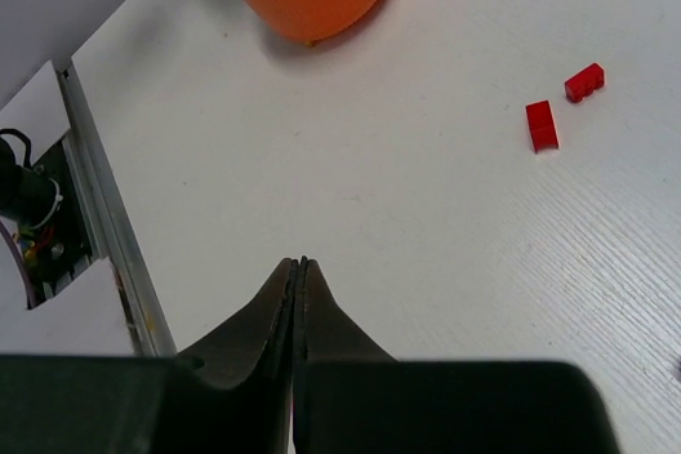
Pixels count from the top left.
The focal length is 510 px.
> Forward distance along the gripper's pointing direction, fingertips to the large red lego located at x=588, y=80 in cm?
20.7
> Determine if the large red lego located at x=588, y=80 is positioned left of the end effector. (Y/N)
N
